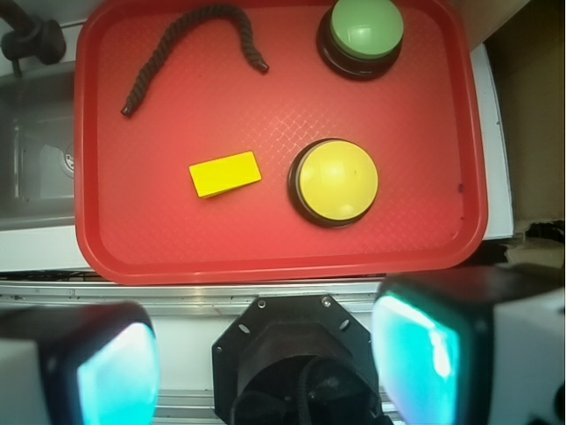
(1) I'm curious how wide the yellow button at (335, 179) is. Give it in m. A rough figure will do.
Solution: About 0.07 metres
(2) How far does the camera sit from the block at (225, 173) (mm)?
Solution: About 274 millimetres
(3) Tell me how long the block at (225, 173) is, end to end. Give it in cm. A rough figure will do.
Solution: About 6 centimetres
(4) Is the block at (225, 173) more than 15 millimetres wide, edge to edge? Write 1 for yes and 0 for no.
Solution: 1
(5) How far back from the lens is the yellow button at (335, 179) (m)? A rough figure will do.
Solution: About 0.26 metres
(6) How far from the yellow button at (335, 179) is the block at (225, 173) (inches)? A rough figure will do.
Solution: About 4 inches
